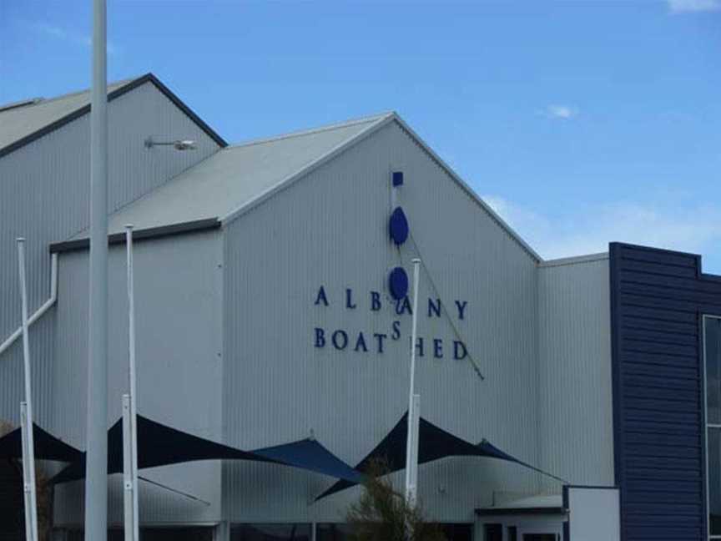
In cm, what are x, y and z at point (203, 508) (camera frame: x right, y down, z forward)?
(-301, 454, 3047)

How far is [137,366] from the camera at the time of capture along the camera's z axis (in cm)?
3209

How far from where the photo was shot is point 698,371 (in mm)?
36094

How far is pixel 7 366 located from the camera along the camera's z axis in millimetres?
32938

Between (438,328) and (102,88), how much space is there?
1633cm

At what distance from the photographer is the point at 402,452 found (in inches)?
1275

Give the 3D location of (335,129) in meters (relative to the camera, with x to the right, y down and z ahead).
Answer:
(-0.57, -3.13, 35.44)

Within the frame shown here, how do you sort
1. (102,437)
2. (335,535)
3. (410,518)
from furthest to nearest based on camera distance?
(335,535)
(410,518)
(102,437)

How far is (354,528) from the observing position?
2898cm

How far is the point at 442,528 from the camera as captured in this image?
33.6 m

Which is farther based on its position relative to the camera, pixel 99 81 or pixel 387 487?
pixel 387 487

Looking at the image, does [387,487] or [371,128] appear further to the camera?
[371,128]

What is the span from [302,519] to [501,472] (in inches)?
236

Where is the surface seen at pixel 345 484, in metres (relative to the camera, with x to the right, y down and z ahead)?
(-0.30, 4.11, 30.59)

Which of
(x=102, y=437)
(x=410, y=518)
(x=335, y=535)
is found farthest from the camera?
(x=335, y=535)

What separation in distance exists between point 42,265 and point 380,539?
10.9m

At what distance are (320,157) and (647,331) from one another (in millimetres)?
8333

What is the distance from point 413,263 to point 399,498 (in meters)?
6.89

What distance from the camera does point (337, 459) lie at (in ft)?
101

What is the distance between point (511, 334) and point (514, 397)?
4.74 feet

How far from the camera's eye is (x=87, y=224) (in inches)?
1382

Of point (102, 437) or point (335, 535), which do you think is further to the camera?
point (335, 535)

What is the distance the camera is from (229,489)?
30.3 m
